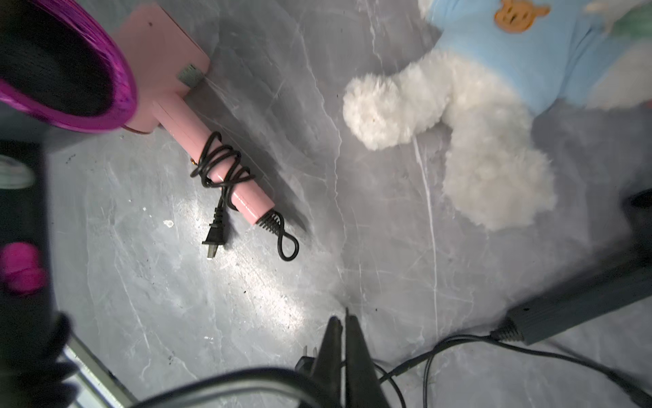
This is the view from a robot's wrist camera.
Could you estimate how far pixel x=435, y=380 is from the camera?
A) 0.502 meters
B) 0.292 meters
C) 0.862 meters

B

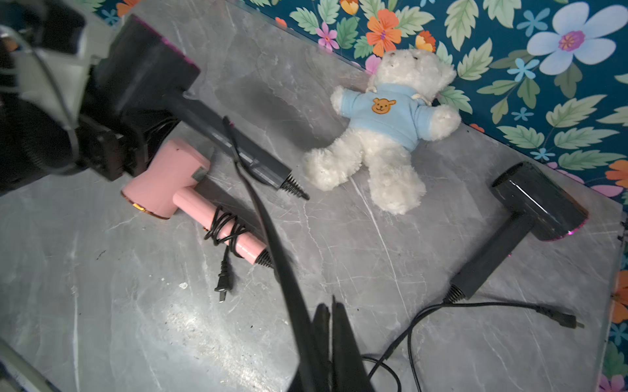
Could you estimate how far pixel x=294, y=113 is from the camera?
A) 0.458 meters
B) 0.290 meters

A

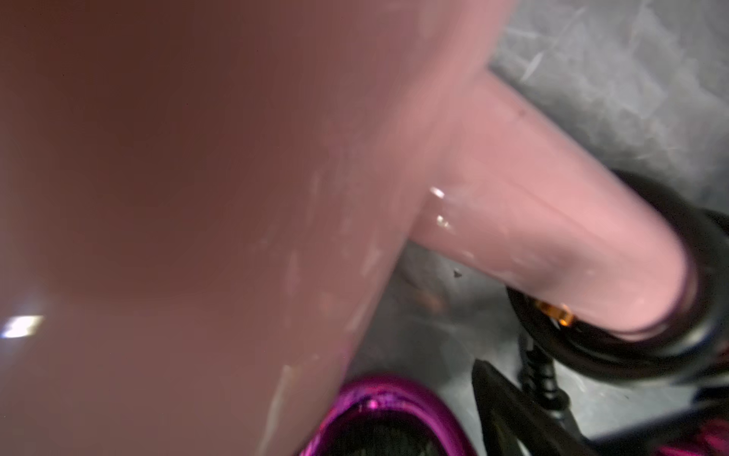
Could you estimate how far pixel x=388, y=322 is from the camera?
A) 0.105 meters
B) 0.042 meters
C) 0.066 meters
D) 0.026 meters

A

